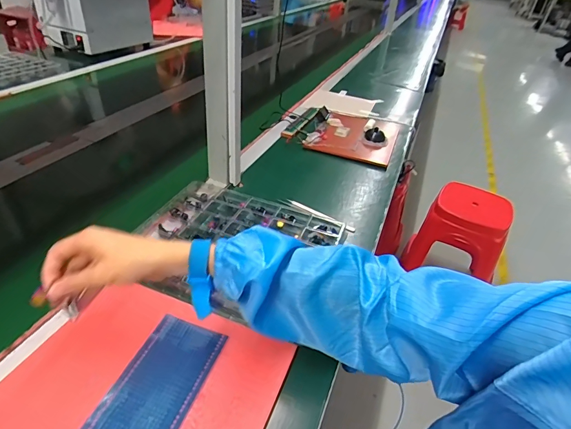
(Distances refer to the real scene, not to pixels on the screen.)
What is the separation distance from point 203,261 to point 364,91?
1088 millimetres

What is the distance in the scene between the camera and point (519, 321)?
0.26 m

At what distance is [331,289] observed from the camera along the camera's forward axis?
0.39m

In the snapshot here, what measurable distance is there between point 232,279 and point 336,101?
95.7 cm

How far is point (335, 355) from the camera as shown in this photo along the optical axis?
0.42m

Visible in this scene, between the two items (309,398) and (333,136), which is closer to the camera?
(309,398)

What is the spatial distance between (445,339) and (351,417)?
624 millimetres

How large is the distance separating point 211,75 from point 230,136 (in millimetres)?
108

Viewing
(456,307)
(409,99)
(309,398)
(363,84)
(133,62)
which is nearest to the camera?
(456,307)

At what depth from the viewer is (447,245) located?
1652mm

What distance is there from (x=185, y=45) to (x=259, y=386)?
1.59 metres

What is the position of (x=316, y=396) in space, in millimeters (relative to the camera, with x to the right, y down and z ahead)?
(34, 197, 402)

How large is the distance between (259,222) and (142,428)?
0.36 m

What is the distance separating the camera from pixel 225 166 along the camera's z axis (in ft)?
2.33

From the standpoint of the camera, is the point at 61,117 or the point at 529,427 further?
the point at 61,117

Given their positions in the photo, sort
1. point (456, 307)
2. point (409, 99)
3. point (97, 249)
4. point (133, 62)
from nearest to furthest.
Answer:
point (456, 307) → point (97, 249) → point (409, 99) → point (133, 62)

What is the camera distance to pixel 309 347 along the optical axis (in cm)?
42.4

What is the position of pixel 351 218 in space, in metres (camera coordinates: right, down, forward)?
(0.120, 0.006, 0.677)

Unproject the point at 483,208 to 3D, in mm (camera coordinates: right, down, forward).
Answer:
(708, -22, 1329)

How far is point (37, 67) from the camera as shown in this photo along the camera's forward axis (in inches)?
45.57

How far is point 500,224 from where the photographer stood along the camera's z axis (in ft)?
4.17

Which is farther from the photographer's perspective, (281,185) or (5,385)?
(281,185)

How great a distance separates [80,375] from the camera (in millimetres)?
412
